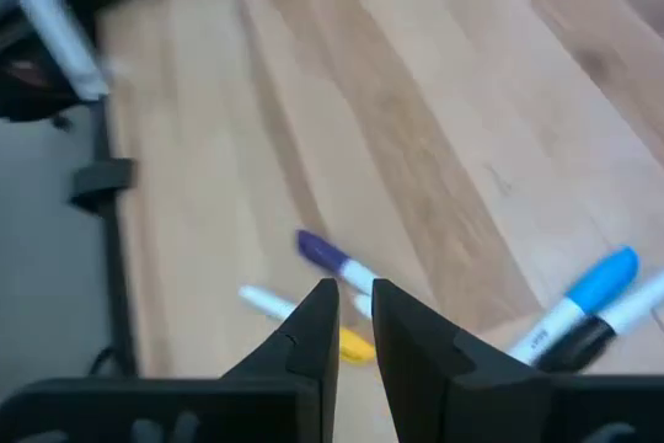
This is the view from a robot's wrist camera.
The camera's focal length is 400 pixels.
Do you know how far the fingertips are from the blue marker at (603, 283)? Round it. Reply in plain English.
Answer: Distance is 15 cm.
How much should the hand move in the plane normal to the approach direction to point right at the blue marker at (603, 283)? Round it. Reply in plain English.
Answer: It's 12 cm to the right and 4 cm down in the gripper's frame.
